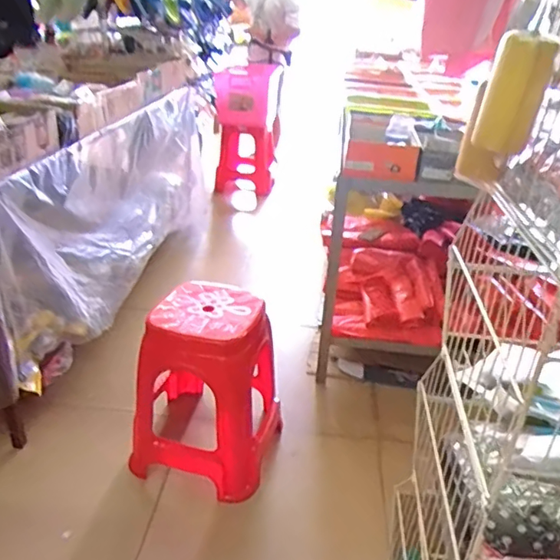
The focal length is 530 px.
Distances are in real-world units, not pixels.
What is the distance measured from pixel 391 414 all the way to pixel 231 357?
62.8cm

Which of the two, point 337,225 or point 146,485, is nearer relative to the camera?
point 146,485

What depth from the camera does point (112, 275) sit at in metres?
2.165

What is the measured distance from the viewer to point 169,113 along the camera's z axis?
2698mm

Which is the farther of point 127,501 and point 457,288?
point 127,501

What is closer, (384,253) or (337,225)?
(337,225)

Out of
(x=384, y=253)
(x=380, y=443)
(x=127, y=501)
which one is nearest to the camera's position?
(x=127, y=501)

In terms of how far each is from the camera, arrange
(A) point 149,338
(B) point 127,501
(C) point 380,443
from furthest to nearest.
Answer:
(C) point 380,443
(B) point 127,501
(A) point 149,338

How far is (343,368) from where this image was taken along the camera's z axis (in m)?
2.009

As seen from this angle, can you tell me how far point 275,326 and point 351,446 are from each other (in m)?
1.196

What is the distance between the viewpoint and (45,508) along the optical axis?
1.405 metres

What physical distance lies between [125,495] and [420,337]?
1.073 m

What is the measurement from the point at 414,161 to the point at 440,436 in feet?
2.775

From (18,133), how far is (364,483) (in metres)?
1.403

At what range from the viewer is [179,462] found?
1380 millimetres

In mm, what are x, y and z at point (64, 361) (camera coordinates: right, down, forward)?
(-788, 298, 1933)

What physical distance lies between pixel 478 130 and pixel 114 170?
6.932 feet

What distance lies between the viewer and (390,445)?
5.260 ft

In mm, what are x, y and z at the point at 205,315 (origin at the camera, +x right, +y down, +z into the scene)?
(-196, 94, 1391)

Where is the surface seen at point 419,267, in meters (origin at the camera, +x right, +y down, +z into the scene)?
(0.533, -0.048, 2.027)

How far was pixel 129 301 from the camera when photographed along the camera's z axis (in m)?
2.319

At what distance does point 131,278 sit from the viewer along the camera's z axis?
7.647 ft

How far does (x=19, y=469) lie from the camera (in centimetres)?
149.9
